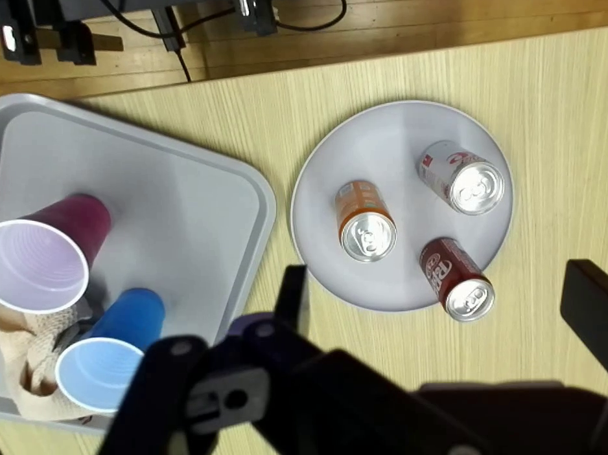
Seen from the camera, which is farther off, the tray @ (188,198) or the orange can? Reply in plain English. For the tray @ (188,198) versus the orange can, the deeper object is the tray.
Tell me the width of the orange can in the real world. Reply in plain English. Side to side, the width of the orange can is about 52 millimeters.
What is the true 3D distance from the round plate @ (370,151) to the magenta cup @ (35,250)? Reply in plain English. The direct distance between the round plate @ (370,151) and the magenta cup @ (35,250) works out to 359 millimeters.
